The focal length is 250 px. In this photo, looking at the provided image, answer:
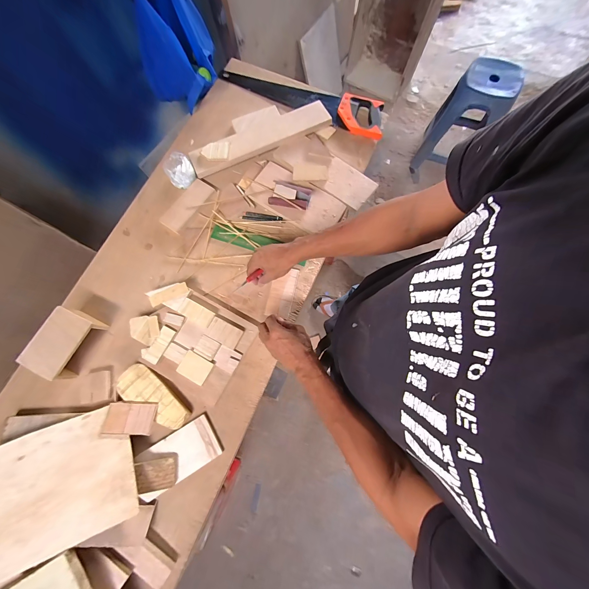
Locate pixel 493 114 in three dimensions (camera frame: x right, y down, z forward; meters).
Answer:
(0.948, -0.859, 1.210)

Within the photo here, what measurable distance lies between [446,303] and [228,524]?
142.9cm

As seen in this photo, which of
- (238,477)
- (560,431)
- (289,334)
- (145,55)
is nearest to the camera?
(560,431)

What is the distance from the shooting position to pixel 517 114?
0.232 m

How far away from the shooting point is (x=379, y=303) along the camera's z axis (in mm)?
345

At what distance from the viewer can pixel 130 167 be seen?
918 millimetres

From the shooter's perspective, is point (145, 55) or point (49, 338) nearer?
point (49, 338)

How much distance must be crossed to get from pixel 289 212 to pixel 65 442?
2.228ft

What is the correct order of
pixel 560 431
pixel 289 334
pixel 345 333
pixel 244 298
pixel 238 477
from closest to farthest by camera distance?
pixel 560 431, pixel 345 333, pixel 289 334, pixel 244 298, pixel 238 477

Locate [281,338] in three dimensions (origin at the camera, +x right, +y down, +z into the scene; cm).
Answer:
(-2.6, 8.4, 48.5)

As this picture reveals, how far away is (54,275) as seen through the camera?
76.1cm

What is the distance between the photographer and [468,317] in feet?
0.692

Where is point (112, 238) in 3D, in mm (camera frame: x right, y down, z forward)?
(-460, -141, 643)

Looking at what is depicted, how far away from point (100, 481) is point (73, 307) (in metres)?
0.378

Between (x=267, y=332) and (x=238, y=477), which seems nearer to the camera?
(x=267, y=332)

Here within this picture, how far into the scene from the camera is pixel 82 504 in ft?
1.487

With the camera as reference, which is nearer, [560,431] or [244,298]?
[560,431]

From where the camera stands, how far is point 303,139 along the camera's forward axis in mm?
705

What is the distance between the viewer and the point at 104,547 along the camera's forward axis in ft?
1.515

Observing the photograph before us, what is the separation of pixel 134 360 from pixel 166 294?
0.163m

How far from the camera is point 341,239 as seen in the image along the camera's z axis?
1.484 ft

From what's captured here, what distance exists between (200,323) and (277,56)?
1457mm

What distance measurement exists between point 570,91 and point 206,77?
0.823 metres
